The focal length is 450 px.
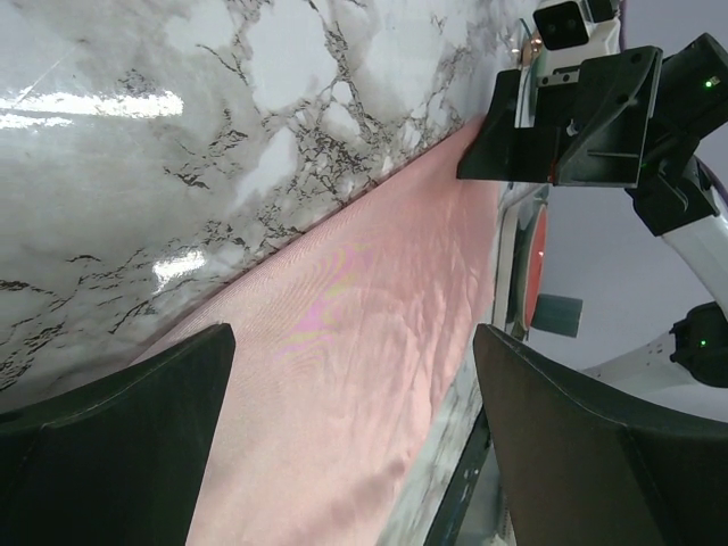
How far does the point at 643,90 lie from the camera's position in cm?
32.4

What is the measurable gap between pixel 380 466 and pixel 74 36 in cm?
29.0

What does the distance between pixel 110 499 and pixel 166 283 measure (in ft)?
0.210

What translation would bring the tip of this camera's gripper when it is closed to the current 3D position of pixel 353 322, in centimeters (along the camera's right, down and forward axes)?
(-0.1, 0.5, 9.3)

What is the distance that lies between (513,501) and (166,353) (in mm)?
95

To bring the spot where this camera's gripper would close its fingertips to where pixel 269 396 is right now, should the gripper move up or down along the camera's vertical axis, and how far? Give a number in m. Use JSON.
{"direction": "down", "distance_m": 0.029}

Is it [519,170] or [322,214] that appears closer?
[322,214]

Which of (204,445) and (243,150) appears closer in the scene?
(204,445)

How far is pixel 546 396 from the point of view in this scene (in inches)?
3.44

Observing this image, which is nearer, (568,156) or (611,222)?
(568,156)

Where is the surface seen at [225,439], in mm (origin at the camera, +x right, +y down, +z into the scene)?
(-51, 59, 161)

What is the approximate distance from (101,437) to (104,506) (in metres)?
0.013

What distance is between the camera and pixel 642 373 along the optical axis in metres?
0.609

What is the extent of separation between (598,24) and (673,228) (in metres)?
0.214

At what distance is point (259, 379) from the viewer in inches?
6.88

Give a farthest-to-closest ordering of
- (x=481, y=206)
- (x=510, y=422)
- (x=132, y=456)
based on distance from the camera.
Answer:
1. (x=481, y=206)
2. (x=510, y=422)
3. (x=132, y=456)

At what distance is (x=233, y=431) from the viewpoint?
16.4 centimetres

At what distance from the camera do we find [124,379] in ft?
0.313

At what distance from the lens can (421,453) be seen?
408 millimetres

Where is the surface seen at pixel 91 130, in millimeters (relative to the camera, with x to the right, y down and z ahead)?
(-65, -35, 104)

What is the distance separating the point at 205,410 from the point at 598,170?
322 millimetres

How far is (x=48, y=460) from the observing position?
0.065 meters

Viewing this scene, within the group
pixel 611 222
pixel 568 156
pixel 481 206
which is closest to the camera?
pixel 568 156

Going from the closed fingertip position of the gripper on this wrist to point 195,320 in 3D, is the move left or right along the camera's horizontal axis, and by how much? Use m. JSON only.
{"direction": "left", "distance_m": 0.048}

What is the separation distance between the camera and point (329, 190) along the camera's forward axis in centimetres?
20.3

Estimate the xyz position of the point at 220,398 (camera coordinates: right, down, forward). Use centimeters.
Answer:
(-4.6, 3.7, 13.8)

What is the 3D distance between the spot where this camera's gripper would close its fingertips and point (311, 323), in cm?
5.7
